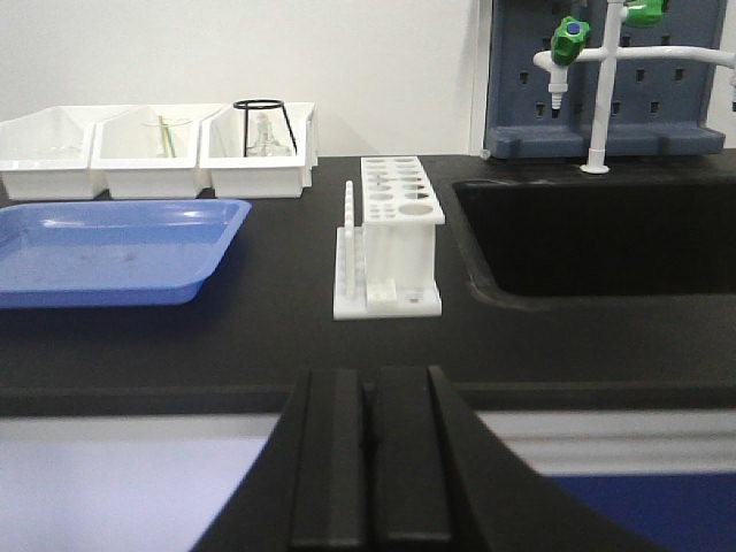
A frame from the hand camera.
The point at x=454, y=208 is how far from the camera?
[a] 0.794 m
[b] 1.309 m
a

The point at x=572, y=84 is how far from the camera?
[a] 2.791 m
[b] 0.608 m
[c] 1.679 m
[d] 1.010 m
d

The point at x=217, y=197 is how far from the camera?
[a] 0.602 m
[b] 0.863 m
b

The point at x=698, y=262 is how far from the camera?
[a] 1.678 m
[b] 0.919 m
b

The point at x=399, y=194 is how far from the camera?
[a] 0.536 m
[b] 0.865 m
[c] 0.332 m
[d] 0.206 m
a

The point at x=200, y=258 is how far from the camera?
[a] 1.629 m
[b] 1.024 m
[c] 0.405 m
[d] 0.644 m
d

